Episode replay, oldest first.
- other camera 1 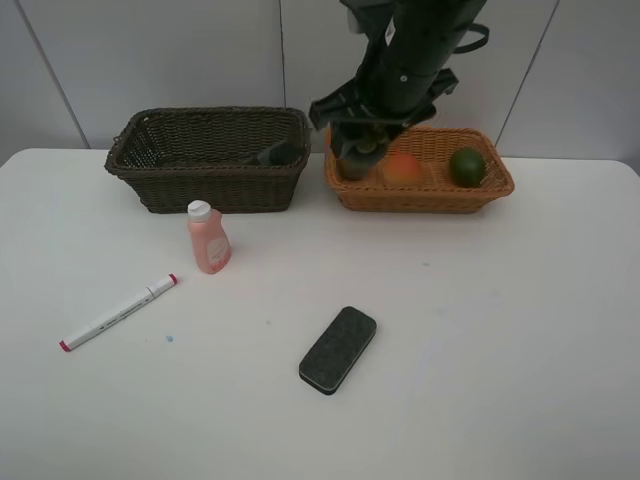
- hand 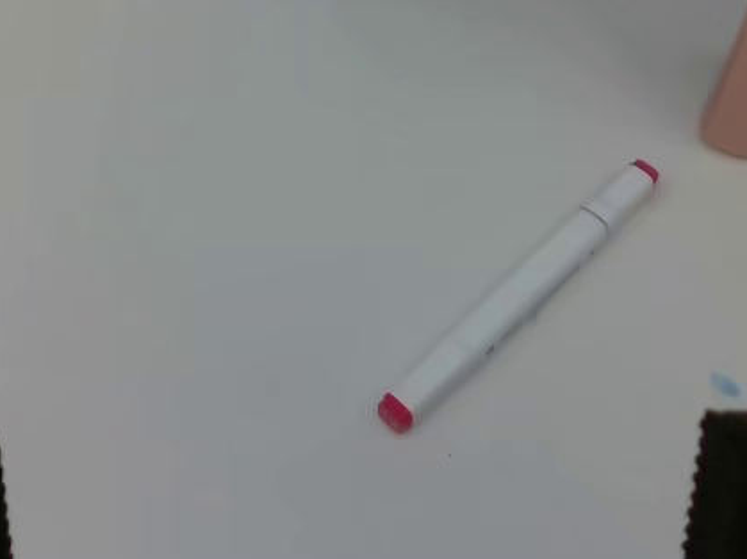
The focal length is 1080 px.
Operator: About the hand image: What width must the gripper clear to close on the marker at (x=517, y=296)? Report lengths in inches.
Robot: 0.6in
